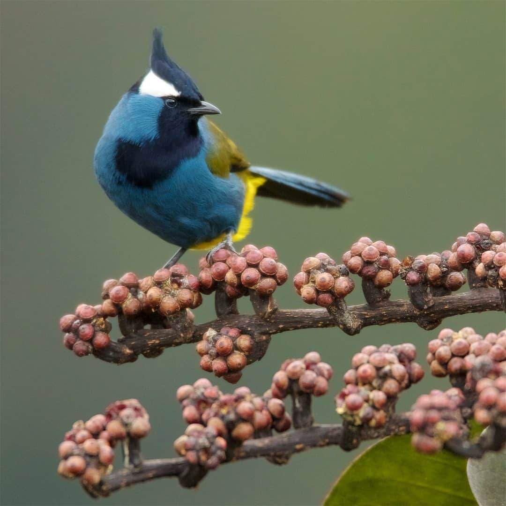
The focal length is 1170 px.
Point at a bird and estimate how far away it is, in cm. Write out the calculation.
Location: (187, 166)
Edges: (112, 111), (338, 206)
Size in the image = √((338 − 112)² + (206 − 111)²) = 245 px
Actual size ≈ 11.8 cm
Depth = focal length × actual size ÷ size in the image = 1170 × 11.8 ÷ 245 = 56.4 cm
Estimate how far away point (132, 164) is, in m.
0.539
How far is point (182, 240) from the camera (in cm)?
56.5
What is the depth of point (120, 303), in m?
0.364
